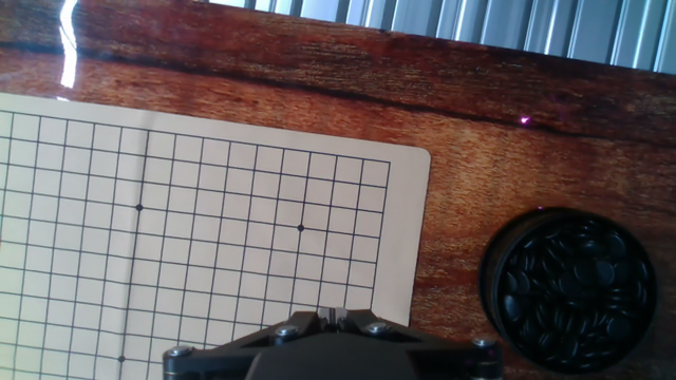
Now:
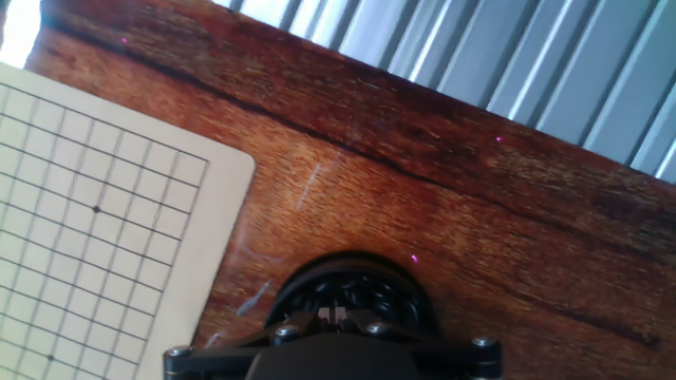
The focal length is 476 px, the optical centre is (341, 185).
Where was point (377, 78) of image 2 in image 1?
[518, 58]
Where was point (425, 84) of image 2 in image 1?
[558, 54]
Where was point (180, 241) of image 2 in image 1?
[379, 239]
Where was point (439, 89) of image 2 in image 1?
[570, 55]
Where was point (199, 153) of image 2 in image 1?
[380, 157]
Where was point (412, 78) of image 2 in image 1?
[546, 51]
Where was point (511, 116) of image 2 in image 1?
[635, 65]
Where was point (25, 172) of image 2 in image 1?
[231, 210]
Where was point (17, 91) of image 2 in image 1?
[211, 140]
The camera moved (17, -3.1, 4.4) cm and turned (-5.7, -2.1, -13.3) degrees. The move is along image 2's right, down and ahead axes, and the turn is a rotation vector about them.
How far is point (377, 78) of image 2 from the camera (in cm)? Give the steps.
In image 1: (518, 58)
Lens distortion: small
Without the rotation = (518, 58) rotated by (5.7, 2.1, 13.3) degrees = (575, 53)
Disparity in x = 575 - 377 = 198 px
Pixels from centre = 575 - 341 = 234 px
Depth = (focal length × move right - pixels from centre × move ahead) / disparity = (476 × 17 - 234 × 4.4) / 198 = (8092 - 1029.6) / 198 = 7062.4 / 198 = 35.7 cm
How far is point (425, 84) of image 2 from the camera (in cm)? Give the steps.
In image 1: (558, 54)
Lens distortion: small
Without the rotation = (558, 54) rotated by (5.7, 2.1, 13.3) degrees = (617, 58)
Disparity in x = 617 - 425 = 192 px
Pixels from centre = 617 - 341 = 276 px
Depth = (focal length × move right - pixels from centre × move ahead) / disparity = (476 × 17 - 276 × 4.4) / 192 = (8092 - 1214.4) / 192 = 6877.6 / 192 = 35.8 cm
